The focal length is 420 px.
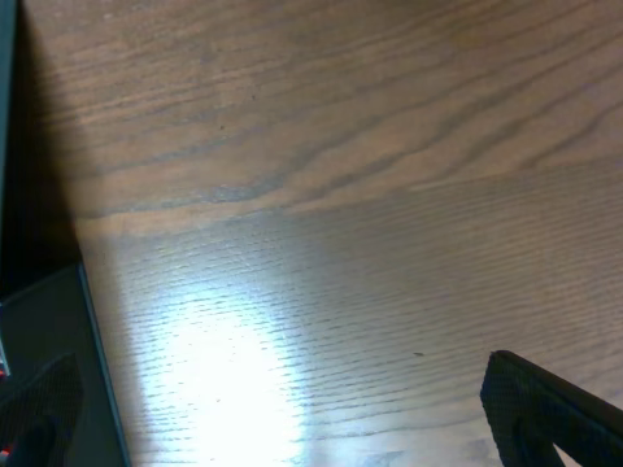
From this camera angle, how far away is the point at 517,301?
28.1 centimetres

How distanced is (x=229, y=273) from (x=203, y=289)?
2.1 centimetres

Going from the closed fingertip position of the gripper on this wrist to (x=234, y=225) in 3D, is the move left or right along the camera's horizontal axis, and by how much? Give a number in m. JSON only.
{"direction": "left", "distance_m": 0.042}

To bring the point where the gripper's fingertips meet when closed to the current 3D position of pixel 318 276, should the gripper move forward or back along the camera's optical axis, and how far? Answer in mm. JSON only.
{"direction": "forward", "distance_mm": 178}

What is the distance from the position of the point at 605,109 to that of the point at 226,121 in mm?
223

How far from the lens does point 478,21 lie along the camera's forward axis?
0.24 meters

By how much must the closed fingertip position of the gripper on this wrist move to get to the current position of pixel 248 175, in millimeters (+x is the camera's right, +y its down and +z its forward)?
(-32, -70, 163)

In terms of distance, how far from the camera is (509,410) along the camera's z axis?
0.09 metres

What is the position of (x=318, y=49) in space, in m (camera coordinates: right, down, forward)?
(0.004, -0.106, 0.244)

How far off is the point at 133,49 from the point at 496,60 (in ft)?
0.69

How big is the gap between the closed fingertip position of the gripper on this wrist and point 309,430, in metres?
0.23

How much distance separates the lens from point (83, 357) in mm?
258

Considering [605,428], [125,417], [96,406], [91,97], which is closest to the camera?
[605,428]

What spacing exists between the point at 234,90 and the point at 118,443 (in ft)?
0.84

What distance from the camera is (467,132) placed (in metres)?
0.26

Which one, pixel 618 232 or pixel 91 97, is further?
pixel 618 232

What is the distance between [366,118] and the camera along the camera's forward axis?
0.25 metres

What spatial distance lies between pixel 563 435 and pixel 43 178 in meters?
0.29

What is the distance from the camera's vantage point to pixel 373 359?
28.7cm

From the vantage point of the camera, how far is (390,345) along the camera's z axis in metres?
0.28

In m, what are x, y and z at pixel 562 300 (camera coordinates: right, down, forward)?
(0.161, 0.043, 0.282)

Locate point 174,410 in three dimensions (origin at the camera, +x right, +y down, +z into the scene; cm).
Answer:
(-9.7, 12.5, 29.0)

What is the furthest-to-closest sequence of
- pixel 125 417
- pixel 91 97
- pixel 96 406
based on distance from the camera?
1. pixel 125 417
2. pixel 96 406
3. pixel 91 97

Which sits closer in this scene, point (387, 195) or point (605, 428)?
point (605, 428)

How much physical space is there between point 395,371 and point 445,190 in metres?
0.12

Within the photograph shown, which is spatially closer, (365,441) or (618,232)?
(618,232)

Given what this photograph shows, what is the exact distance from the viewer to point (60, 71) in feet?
0.79
